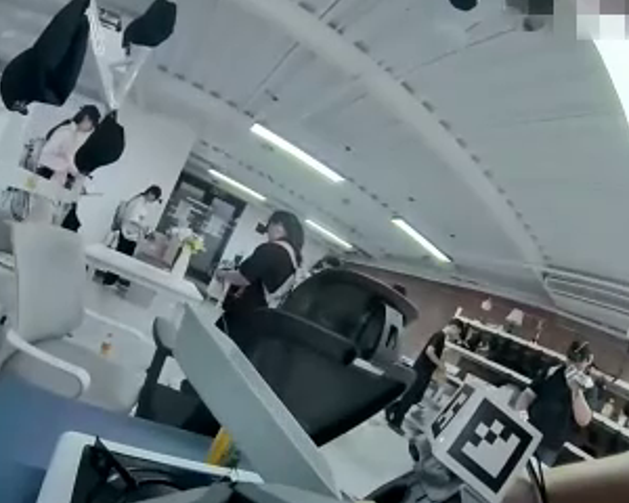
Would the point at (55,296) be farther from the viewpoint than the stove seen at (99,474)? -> yes
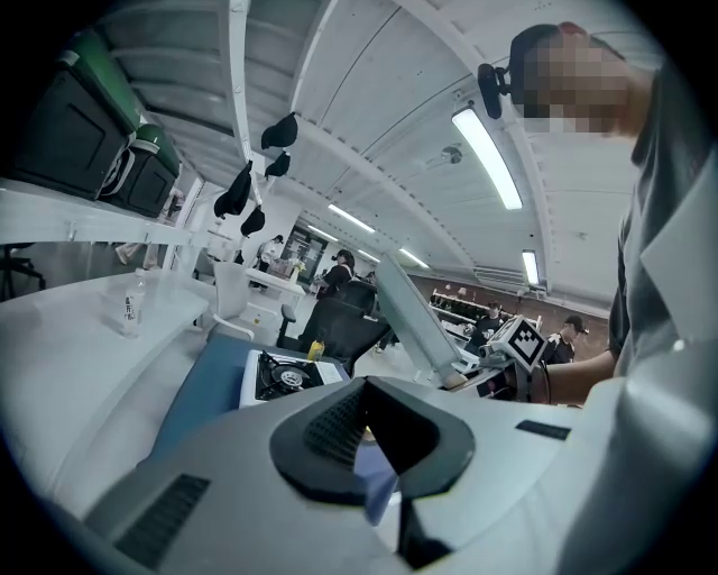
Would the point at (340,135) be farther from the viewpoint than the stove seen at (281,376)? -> yes
